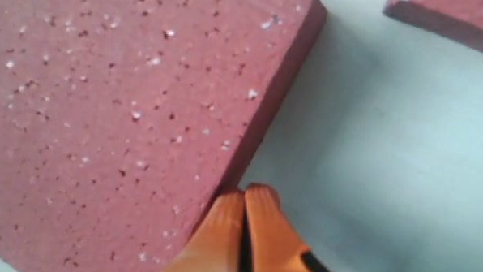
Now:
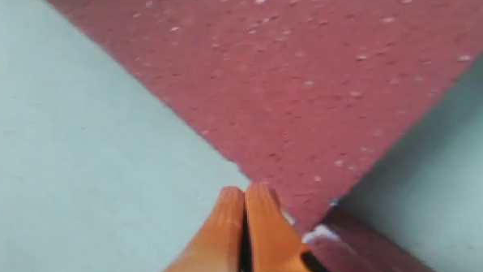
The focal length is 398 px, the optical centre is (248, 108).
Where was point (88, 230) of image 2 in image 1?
out of view
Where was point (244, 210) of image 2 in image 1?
on the gripper
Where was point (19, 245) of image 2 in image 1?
out of view
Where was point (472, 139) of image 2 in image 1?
[424, 211]
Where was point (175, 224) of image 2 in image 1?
out of view
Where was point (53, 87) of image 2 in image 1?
out of view
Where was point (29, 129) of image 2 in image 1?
out of view
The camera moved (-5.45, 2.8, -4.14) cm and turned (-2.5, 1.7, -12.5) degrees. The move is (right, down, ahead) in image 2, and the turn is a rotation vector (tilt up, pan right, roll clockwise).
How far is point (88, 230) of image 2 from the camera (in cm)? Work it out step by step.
Same point in image 1: out of view, so can't triangulate
Depth by eye ~ 25.2 cm
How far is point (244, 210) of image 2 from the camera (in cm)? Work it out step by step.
Same point in image 1: it moves with the camera, so can't triangulate
Depth by eye ~ 9.9 cm
